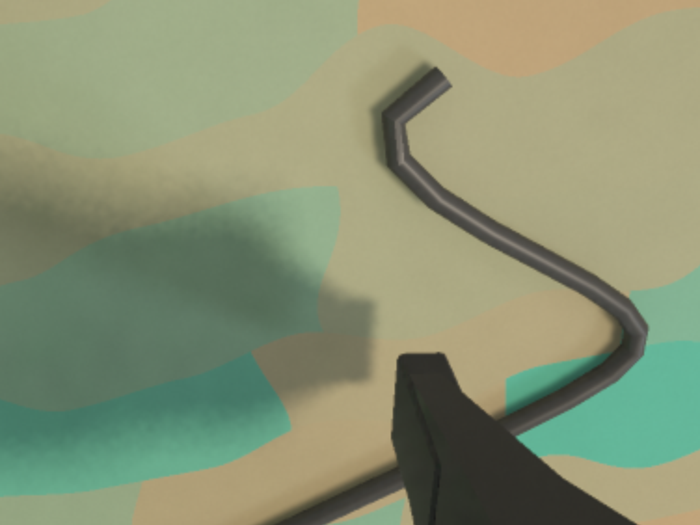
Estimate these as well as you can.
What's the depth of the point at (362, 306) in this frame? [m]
around 0.132 metres
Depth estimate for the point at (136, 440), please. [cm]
around 13.7 centimetres
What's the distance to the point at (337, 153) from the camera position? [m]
around 0.118 metres
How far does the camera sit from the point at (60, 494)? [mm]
around 140 millimetres
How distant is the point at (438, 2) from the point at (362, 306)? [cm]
around 5.2 centimetres
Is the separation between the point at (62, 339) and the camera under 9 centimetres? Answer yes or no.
no
